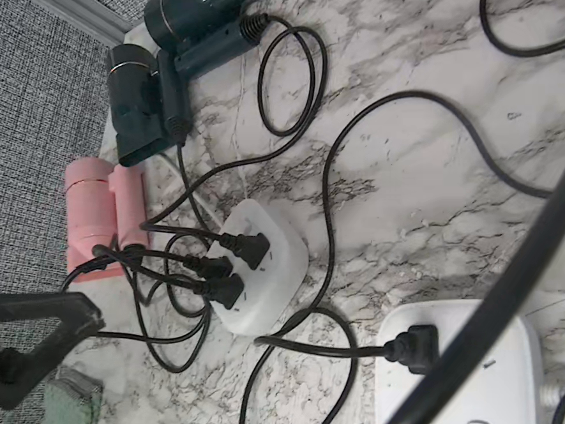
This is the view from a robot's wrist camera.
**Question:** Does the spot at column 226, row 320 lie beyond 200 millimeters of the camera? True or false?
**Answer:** true

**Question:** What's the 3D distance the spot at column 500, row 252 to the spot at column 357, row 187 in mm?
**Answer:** approximately 134 millimeters

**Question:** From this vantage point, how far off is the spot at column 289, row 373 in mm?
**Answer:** approximately 359 millimeters

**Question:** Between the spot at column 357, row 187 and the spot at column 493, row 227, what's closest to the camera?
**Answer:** the spot at column 493, row 227

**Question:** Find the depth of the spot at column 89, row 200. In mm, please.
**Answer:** approximately 600 millimeters

